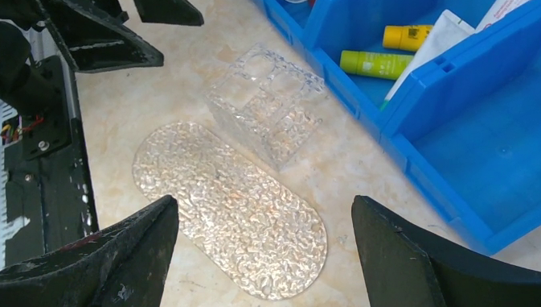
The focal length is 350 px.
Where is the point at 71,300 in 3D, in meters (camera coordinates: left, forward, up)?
(0.040, 0.069, -0.029)

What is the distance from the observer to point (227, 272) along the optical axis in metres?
0.383

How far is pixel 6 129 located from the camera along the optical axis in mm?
548

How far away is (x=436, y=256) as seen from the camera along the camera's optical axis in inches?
3.19

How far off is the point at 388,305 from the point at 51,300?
0.293 feet

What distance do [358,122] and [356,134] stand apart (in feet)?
0.054

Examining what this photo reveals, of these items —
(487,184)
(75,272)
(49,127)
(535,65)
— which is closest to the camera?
(75,272)

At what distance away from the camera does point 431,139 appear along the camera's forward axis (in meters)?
0.403

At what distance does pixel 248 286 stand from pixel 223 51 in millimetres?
346

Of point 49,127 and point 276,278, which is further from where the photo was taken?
point 49,127

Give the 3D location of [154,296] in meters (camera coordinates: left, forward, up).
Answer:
(0.040, 0.119, -0.049)

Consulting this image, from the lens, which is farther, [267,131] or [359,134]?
[267,131]

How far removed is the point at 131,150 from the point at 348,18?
336 millimetres

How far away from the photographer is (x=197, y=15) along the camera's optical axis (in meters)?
0.355

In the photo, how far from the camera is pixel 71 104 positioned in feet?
1.793

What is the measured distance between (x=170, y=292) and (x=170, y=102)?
264mm

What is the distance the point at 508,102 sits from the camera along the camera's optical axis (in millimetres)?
405

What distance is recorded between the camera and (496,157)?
38.0 cm

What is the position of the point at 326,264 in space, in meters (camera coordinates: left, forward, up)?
(-0.060, 0.366, -0.117)

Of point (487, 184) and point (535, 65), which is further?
point (535, 65)

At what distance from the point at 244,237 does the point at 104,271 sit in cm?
32.2

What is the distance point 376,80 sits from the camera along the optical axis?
453mm

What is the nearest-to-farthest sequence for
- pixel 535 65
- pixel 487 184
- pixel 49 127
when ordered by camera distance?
pixel 487 184 → pixel 535 65 → pixel 49 127
